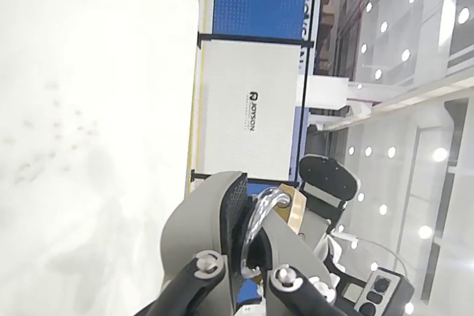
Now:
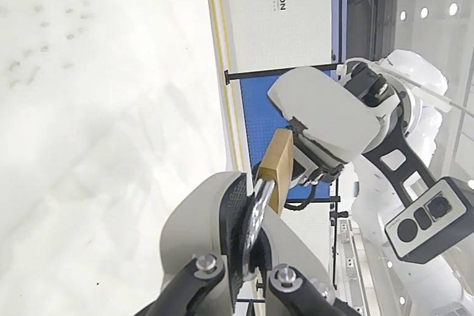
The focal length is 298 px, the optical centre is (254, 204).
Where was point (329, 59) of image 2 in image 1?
[286, 176]
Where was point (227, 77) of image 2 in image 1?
[193, 175]
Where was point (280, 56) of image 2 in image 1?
[244, 166]
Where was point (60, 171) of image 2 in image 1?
[30, 255]
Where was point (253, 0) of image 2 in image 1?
[228, 118]
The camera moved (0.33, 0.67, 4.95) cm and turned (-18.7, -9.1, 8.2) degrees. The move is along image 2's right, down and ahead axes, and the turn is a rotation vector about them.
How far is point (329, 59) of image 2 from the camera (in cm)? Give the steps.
Same point in image 1: (286, 176)
Lens distortion: small
Corrected for the turn = (286, 176) rotated by (18.7, 9.1, -8.2) degrees = (328, 60)
Shift in x = 328 - 329 = -1 px, too small to triangulate
Depth by eye ≈ 294.1 cm
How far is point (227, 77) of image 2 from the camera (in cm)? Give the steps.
Same point in image 1: (193, 175)
Lens distortion: small
Corrected for the turn = (193, 175) rotated by (18.7, 9.1, -8.2) degrees = (227, 78)
Shift in y = 78 - 77 = 1 px, too small to triangulate
Depth by eye ≈ 313.9 cm
